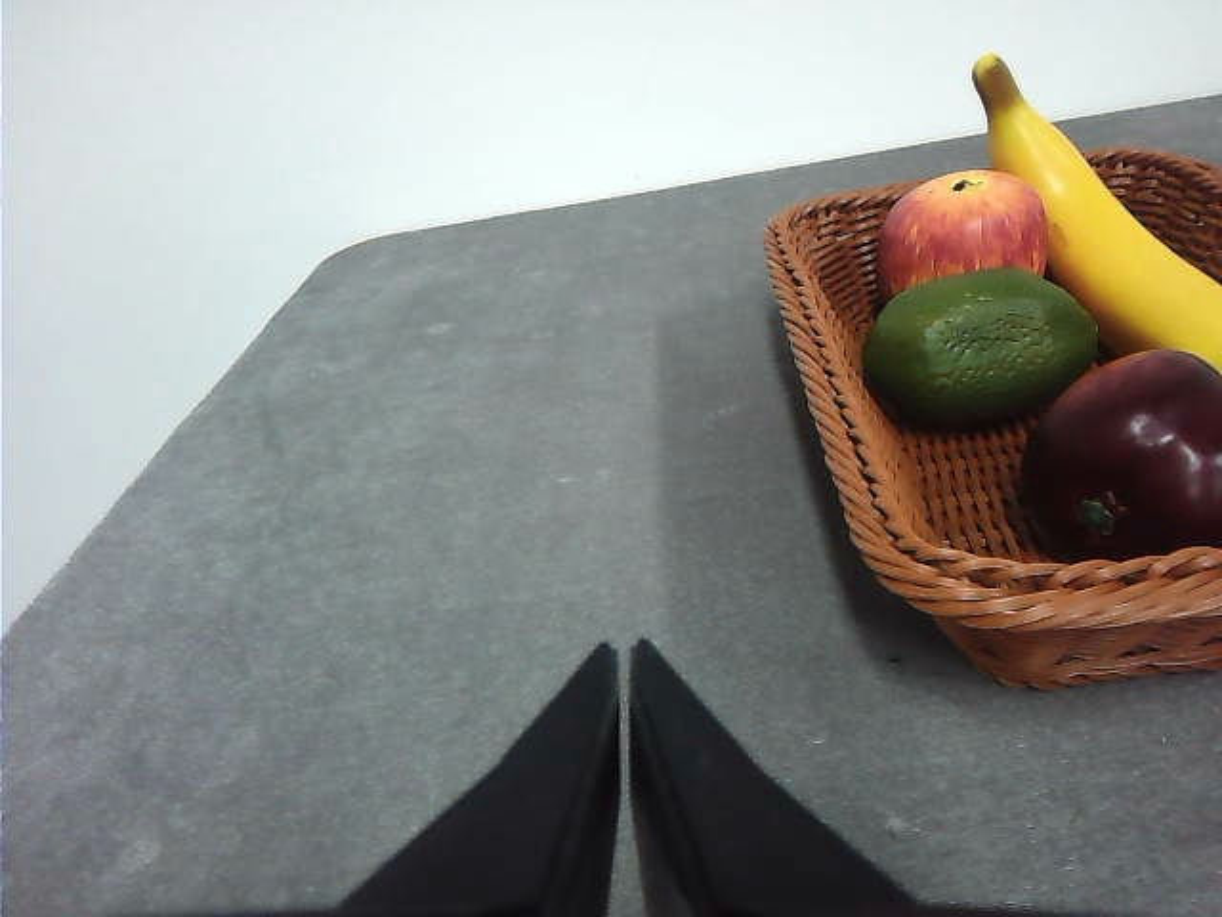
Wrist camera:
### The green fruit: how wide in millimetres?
56

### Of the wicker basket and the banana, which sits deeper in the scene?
banana

